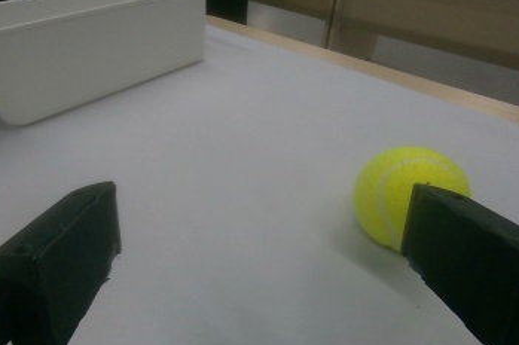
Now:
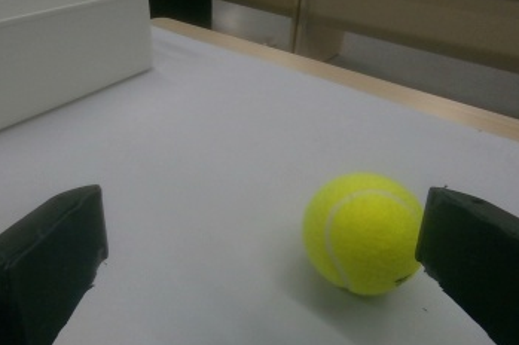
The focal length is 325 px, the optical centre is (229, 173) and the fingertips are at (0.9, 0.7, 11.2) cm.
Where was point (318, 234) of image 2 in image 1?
[371, 195]
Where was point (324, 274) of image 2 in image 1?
[373, 233]
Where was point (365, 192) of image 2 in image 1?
[415, 159]
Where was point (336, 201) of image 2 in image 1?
[389, 166]
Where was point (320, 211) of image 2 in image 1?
[373, 176]
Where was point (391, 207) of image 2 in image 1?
[439, 172]
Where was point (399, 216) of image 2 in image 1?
[446, 180]
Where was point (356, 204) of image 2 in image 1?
[407, 169]
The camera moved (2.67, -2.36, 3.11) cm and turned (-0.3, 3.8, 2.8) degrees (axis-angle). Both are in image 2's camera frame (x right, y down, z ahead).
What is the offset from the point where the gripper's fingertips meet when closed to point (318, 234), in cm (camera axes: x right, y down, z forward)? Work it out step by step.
In image 1: (371, 195)
Lens distortion: small
With the camera's turn undone = (371, 195) rotated by (0.3, -3.8, -2.8) degrees = (347, 186)
Shift in y = 186 - 234 = -48 px
Pixels from centre = 186 - 173 = 13 px
Depth = (focal length * move down - pixels from centre * move ahead) / shift = (325 * (-2.36) - 13 * 3.11) / (-48) = (-767 - 40.43) / (-48) = -807.43 / (-48) = 16.8 cm
Right of the camera = (x - centre x) * depth / focal length = (318 - 229) * 16.8 / 325 = 4.6 cm
Down from the camera = (y - centre y) * depth / focal length = (234 - 173) * 16.8 / 325 = 3.2 cm
Offset = (right, down, depth) - fingertips = (4.6, 3.2, 16.8) - (0.9, 0.7, 11.2) = (3.7, 2.5, 5.6) cm
Would closing now pinch that exact spot? no
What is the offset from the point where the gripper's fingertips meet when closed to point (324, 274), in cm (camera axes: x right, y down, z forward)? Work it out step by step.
In image 1: (373, 233)
Lens distortion: small
With the camera's turn undone = (373, 233) rotated by (0.3, -3.8, -2.8) degrees = (350, 223)
Shift in y = 223 - 274 = -51 px
Pixels from centre = 223 - 173 = 50 px
Depth = (focal length * move down - pixels from centre * move ahead) / shift = (325 * (-2.36) - 50 * 3.11) / (-51) = (-767 - 155.5) / (-51) = -922.5 / (-51) = 18.1 cm
Right of the camera = (x - centre x) * depth / focal length = (324 - 229) * 18.1 / 325 = 5.3 cm
Down from the camera = (y - centre y) * depth / focal length = (274 - 173) * 18.1 / 325 = 5.6 cm
Offset = (right, down, depth) - fingertips = (5.3, 5.6, 18.1) - (0.9, 0.7, 11.2) = (4.4, 4.9, 6.9) cm
Would closing now pinch that exact spot? no
